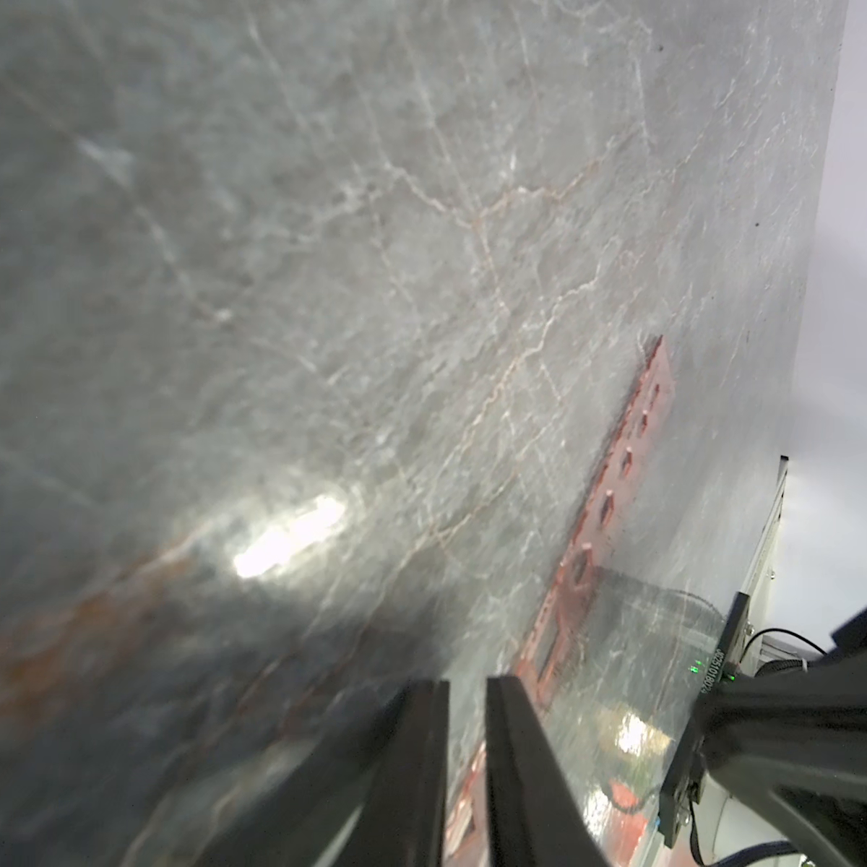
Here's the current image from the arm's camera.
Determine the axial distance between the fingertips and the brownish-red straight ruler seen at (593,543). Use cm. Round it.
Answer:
6 cm
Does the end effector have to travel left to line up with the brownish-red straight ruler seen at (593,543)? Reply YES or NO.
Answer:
NO
